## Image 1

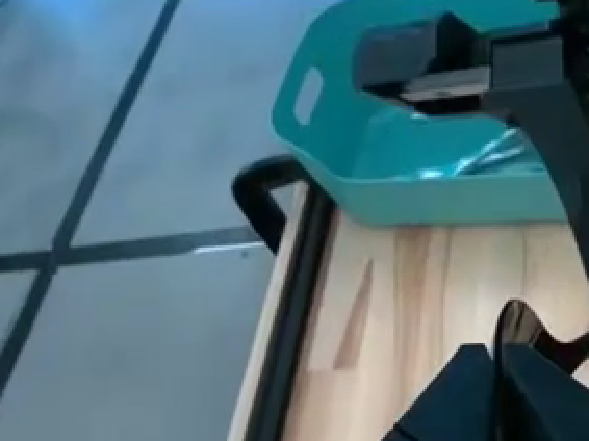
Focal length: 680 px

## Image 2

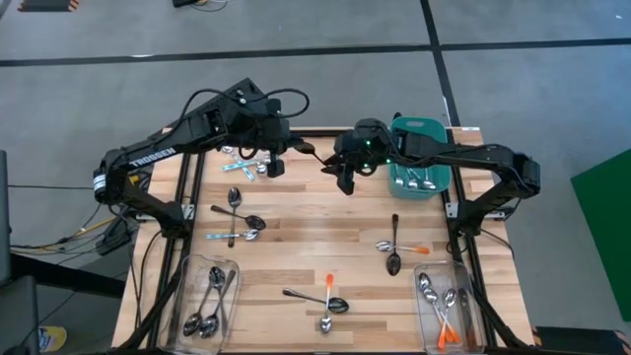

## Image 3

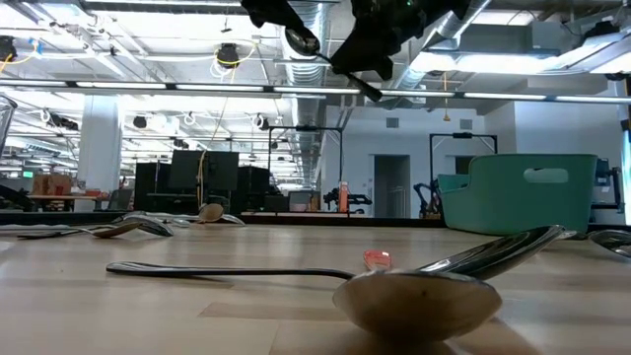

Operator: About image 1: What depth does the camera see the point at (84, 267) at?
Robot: Around 211 cm
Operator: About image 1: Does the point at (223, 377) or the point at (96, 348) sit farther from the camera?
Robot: The point at (96, 348)
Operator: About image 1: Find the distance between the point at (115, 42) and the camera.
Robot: Around 294 cm
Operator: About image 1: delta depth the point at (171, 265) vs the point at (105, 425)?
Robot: Around 26 cm
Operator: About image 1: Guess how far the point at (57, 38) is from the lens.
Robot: Around 318 cm
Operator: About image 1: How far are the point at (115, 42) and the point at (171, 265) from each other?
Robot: Around 135 cm
